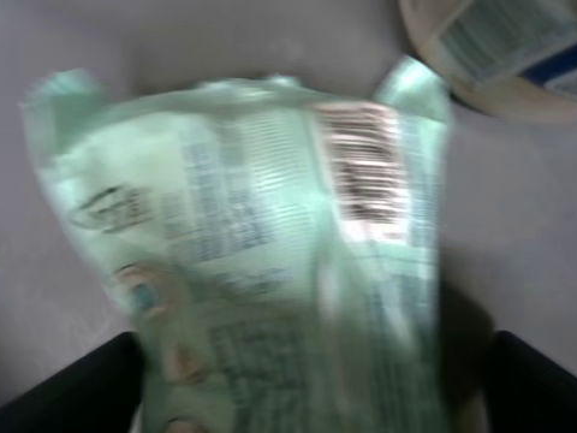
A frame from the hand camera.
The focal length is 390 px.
Question: How far into the scene is the spot at (434, 35), counting from the camera? Answer in centimetres. Format: JSON
Answer: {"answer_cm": 8.1}

Question: Estimate how far from the lens the spot at (4, 354) is. Answer in centimetres. Format: JSON
Answer: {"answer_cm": 9.7}

Question: What's the z-distance of the spot at (13, 366) from the camera? Answer in centimetres. Format: JSON
Answer: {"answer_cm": 9.7}

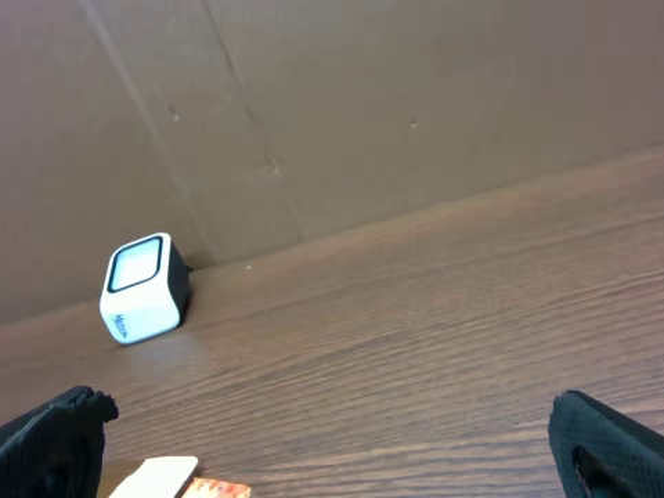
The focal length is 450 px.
Question: How far into the scene is the spot at (436, 186), counting from the camera? Answer in centimetres. Format: JSON
Answer: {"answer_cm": 61.1}

Question: Estimate how far from the lens the spot at (587, 257) is. Answer in centimetres. Format: JSON
Answer: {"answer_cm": 40.8}

Question: What's the z-distance of the spot at (107, 364) from the camera? Answer in centimetres. Format: JSON
Answer: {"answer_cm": 53.9}

